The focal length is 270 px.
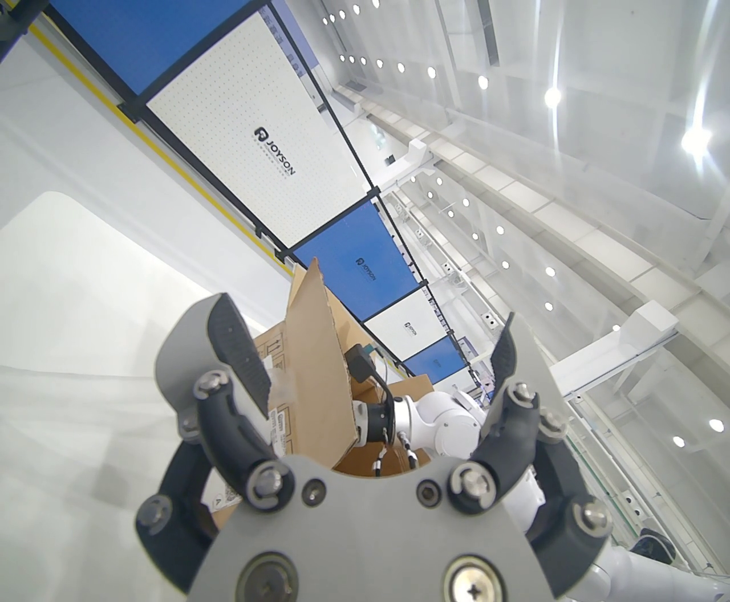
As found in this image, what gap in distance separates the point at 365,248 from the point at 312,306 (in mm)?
2633

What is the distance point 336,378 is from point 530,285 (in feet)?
23.362

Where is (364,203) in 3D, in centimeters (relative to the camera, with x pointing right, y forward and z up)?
(-7.7, 256.1, 91.9)

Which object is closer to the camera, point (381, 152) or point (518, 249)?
point (518, 249)

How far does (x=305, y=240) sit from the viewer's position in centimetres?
265.1

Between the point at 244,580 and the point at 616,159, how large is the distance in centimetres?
537.8

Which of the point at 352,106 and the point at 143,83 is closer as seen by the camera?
the point at 143,83

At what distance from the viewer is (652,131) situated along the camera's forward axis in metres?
2.983

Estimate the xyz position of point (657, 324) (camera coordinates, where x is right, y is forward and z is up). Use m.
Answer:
(3.981, 3.533, -0.332)

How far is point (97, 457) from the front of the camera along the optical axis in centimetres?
24.8

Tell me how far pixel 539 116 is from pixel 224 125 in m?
4.843

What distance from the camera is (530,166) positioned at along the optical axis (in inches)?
195.63

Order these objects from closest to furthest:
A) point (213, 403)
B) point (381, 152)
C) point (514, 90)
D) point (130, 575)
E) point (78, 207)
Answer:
point (213, 403) < point (130, 575) < point (78, 207) < point (514, 90) < point (381, 152)

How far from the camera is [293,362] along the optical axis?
1.087 ft

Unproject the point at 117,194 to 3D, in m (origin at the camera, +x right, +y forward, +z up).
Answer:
(-1.273, 1.280, 0.534)

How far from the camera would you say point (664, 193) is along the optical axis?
3240 mm

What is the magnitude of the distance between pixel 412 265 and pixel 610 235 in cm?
362.9

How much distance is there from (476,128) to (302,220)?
5.083m

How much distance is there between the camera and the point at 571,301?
5376 millimetres

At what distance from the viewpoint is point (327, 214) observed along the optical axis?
2529 mm

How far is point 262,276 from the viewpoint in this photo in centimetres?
221.9

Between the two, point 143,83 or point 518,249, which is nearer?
point 143,83

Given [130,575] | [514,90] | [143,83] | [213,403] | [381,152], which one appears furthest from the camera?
[381,152]
